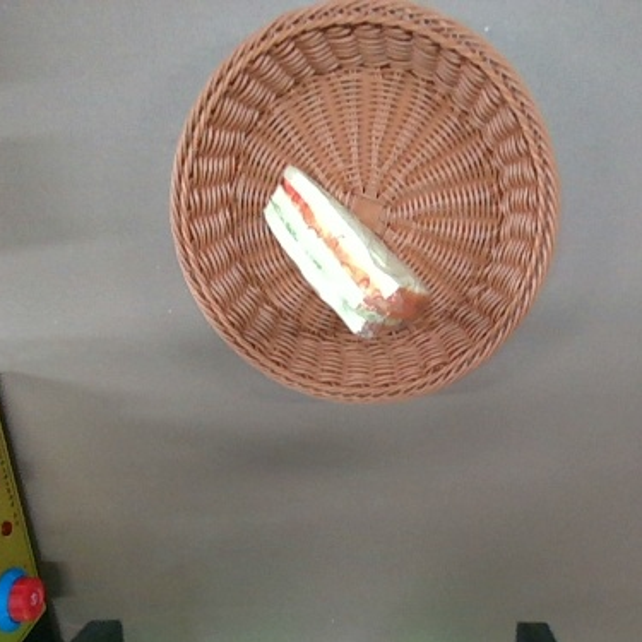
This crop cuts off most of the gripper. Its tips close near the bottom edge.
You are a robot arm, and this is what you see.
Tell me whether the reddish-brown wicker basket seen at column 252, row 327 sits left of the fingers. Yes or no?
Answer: yes
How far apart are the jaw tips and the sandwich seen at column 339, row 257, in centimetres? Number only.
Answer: 35.3
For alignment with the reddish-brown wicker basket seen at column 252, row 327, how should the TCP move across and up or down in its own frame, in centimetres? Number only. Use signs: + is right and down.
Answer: -8.7, -6.3
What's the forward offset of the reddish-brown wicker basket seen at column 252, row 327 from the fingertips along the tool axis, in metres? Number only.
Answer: 0.408
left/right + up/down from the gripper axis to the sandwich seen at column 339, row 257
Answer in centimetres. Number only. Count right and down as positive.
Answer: -1.1, -11.4
